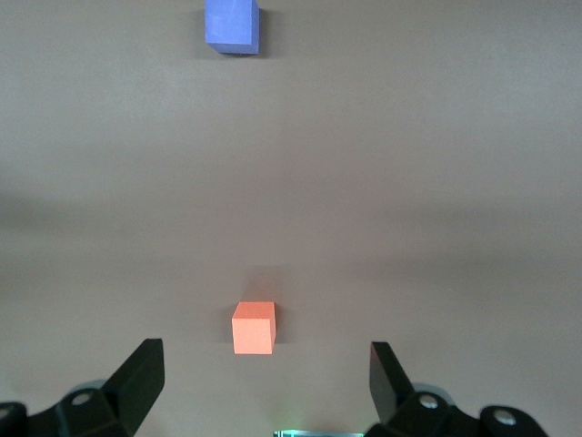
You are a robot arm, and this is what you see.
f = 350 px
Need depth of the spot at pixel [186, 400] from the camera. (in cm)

roughly 66.3 cm

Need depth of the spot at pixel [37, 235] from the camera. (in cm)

roughly 59.1 cm

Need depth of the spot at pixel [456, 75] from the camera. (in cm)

roughly 49.5 cm

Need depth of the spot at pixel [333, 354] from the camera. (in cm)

roughly 62.1 cm

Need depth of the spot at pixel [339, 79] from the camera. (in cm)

roughly 50.5 cm

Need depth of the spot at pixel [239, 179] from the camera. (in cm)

roughly 55.0 cm

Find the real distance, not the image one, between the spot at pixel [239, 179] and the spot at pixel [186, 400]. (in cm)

roughly 43.6 cm

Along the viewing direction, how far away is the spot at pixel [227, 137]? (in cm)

roughly 53.4 cm

